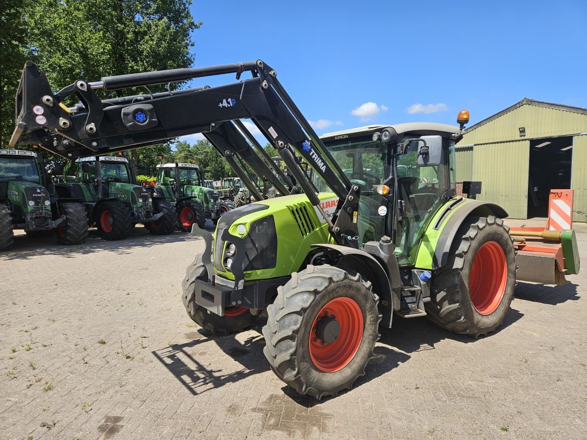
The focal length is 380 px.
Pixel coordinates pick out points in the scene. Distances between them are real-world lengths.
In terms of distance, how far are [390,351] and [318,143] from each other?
2.34 meters

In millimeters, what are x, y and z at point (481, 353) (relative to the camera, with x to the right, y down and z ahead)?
(2000, 1420, 4086)

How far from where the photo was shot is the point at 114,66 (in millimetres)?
17359

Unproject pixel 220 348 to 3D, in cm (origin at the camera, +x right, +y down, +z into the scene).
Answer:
(-81, 143, 429)

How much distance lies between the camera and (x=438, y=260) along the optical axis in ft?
13.5

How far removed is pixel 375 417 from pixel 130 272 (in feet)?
21.5

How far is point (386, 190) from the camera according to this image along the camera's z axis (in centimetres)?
383

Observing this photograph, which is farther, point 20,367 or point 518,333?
point 518,333

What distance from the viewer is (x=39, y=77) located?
2600 mm

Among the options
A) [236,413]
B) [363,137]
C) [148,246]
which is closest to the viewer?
[236,413]

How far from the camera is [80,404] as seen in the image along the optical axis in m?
3.19

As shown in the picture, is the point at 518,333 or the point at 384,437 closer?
the point at 384,437

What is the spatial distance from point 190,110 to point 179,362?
253 centimetres

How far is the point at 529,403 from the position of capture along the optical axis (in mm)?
3146

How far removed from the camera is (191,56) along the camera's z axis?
19.8 meters

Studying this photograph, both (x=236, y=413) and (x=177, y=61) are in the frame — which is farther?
(x=177, y=61)

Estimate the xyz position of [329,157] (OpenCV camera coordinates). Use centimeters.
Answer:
(37, -64, 396)

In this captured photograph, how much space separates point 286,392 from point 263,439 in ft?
2.15

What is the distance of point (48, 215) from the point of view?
35.2ft

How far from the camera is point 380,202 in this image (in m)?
4.20

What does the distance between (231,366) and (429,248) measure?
2437 mm

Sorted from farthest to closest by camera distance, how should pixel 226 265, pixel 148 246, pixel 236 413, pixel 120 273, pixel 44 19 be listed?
pixel 44 19 → pixel 148 246 → pixel 120 273 → pixel 226 265 → pixel 236 413

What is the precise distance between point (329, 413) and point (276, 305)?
37.3 inches
